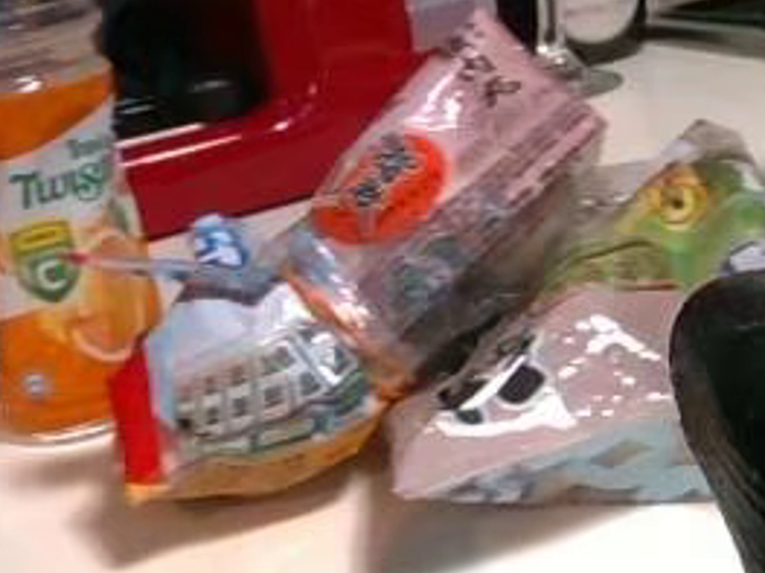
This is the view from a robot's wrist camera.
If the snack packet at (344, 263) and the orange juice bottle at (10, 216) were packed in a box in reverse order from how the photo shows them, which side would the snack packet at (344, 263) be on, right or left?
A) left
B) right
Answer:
A
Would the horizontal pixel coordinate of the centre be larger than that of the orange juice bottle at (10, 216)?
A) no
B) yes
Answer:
B
